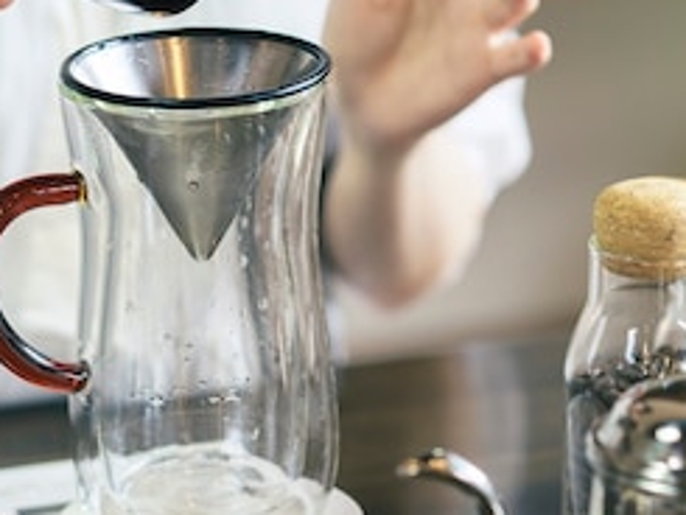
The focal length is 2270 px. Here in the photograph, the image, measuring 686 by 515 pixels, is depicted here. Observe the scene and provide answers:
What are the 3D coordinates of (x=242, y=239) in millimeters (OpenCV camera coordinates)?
(-51, -9, 1151)

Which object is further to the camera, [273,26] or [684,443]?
[273,26]

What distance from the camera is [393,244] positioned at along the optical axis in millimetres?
1768

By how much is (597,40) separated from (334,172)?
4.55ft

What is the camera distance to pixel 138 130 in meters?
1.10

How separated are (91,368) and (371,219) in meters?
0.60

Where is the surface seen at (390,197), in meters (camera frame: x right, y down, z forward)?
(0.04, -0.05, 1.71)

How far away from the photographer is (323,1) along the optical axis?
1.73 meters

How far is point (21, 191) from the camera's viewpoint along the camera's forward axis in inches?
44.6

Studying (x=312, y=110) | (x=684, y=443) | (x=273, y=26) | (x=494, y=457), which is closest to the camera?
(x=684, y=443)

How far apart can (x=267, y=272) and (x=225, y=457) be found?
4.0 inches

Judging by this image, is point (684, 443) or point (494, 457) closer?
point (684, 443)

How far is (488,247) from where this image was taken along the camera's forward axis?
3143mm

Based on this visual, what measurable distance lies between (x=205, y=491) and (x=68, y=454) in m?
0.23

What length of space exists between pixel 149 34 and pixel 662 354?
1.01ft

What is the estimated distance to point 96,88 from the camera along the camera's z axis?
112 centimetres

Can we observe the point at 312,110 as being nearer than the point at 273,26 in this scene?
Yes

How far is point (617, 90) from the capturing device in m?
3.13

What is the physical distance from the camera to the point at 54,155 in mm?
1671

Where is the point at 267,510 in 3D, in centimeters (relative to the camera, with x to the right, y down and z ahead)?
(-4, 13, 117)

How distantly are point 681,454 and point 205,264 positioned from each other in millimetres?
309

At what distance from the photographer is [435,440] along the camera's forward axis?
4.62 ft

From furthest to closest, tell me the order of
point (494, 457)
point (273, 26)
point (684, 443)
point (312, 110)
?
point (273, 26), point (494, 457), point (312, 110), point (684, 443)
